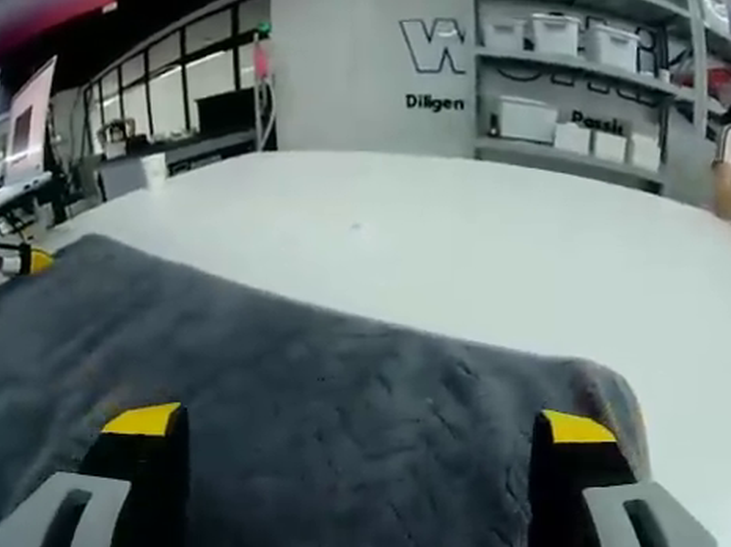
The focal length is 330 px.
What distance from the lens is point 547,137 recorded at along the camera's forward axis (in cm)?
177.7

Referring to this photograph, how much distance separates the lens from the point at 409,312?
25.0 centimetres

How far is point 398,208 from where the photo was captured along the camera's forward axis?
47.4cm

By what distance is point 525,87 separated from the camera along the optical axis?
1.950 m

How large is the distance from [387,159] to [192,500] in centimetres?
84.4

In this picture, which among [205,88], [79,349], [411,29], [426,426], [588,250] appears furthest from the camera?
[205,88]

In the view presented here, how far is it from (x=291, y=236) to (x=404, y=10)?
8.448 ft

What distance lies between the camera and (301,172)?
734 mm

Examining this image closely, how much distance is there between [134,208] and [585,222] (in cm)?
83.9

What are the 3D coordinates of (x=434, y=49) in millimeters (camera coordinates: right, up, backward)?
(547, 1691, -2075)

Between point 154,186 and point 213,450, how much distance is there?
80.5 centimetres

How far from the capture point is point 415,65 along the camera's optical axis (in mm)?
2186

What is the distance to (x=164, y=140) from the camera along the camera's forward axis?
2.424 meters

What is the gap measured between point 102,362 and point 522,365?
287 mm

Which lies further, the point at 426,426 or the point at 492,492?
the point at 426,426

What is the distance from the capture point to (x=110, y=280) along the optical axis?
28.4 centimetres

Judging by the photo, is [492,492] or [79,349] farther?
[79,349]

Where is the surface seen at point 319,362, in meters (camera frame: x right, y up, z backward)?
(-0.027, -0.054, -0.197)

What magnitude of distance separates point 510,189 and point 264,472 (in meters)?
0.606

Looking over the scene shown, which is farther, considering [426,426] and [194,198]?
[194,198]

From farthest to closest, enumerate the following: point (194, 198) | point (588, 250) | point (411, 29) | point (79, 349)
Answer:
point (411, 29)
point (194, 198)
point (588, 250)
point (79, 349)

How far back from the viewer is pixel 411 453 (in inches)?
5.53

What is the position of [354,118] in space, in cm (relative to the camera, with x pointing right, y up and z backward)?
(-8.2, 128.4, -255.5)
